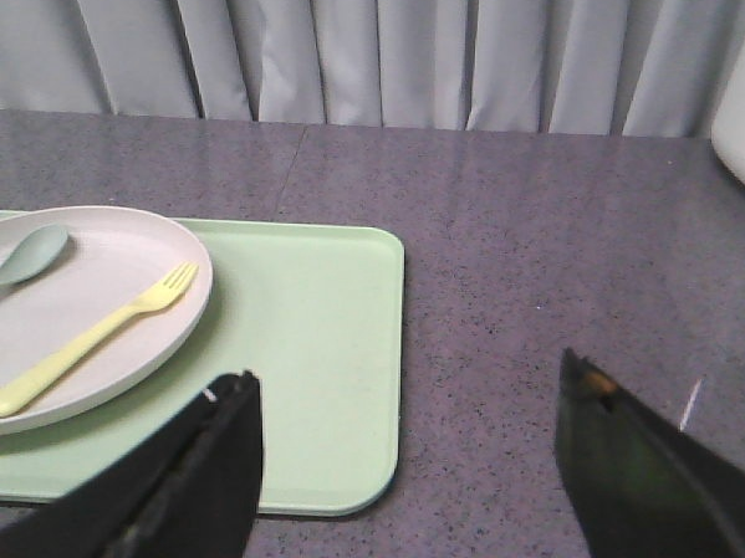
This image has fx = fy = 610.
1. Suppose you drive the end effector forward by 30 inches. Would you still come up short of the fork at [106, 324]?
No
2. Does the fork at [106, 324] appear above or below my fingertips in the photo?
Above
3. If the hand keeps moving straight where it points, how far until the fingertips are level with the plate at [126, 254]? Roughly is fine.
Around 14 inches
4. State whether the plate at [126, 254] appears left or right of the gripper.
Left
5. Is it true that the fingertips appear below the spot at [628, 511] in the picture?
No
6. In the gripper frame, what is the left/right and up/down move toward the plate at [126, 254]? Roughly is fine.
Left 9 inches; down 4 inches
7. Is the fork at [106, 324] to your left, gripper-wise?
Yes
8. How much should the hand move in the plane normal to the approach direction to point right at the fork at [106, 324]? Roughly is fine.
Left 8 inches; down 5 inches
